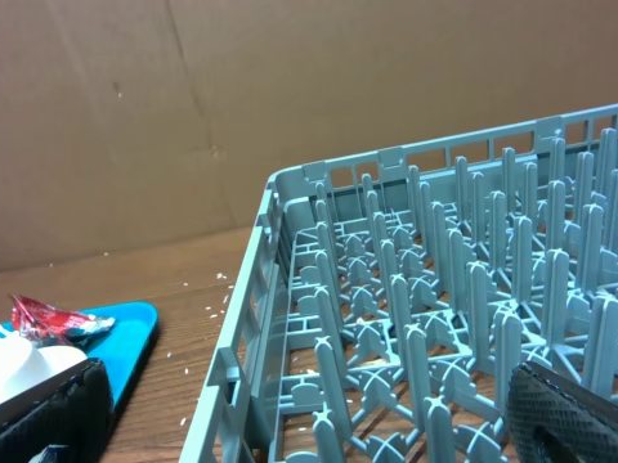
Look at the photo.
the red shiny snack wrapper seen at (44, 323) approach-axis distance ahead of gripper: 28.0 cm
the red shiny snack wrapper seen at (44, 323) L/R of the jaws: Left
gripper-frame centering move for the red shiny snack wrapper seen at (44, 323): Left by 27.8 cm; down by 19.8 cm
